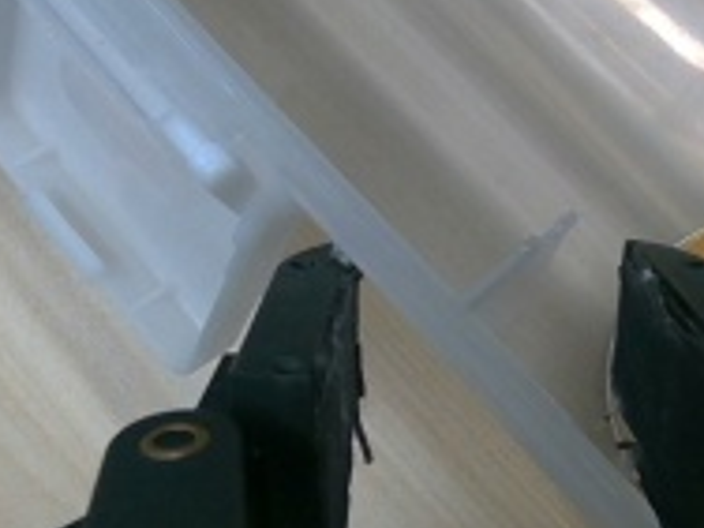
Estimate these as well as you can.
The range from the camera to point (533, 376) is 181 millimetres.
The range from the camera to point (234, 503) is 63 millimetres.
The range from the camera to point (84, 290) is 202 millimetres.
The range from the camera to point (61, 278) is 203 millimetres.
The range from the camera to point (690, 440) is 80 millimetres.
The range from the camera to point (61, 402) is 198 millimetres.
